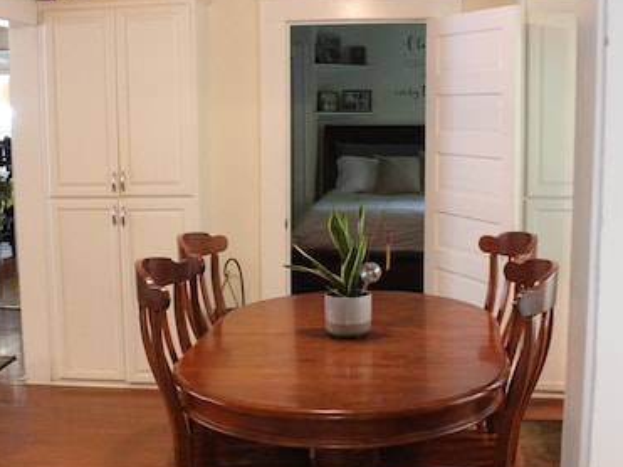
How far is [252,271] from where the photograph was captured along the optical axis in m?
4.58

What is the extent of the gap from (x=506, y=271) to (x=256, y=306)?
0.96 m

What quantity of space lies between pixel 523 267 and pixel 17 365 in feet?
11.3

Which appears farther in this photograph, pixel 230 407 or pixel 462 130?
pixel 462 130

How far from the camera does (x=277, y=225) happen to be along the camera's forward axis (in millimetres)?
4523

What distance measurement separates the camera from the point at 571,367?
0.85 m

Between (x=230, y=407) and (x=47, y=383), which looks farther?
(x=47, y=383)

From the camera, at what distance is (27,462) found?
3435 mm

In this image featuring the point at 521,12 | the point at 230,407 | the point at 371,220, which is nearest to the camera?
the point at 230,407

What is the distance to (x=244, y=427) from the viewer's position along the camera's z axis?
77.2 inches

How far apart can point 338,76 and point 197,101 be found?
4126mm

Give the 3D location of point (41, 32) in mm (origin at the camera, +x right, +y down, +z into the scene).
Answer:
(-1432, -1063, 4234)

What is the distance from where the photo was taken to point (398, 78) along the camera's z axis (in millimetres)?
8203

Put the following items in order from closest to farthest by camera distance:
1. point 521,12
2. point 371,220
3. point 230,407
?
point 230,407, point 521,12, point 371,220

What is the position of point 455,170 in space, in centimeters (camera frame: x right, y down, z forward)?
(74, -33, 422)

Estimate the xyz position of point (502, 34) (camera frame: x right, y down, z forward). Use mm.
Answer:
(902, -940, 3865)

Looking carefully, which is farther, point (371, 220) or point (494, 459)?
point (371, 220)

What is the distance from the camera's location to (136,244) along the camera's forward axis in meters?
4.32

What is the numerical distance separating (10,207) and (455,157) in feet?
15.5

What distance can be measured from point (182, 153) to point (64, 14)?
96cm

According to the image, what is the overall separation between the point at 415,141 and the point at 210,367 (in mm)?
6136

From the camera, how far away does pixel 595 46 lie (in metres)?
0.77

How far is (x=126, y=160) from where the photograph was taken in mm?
4269
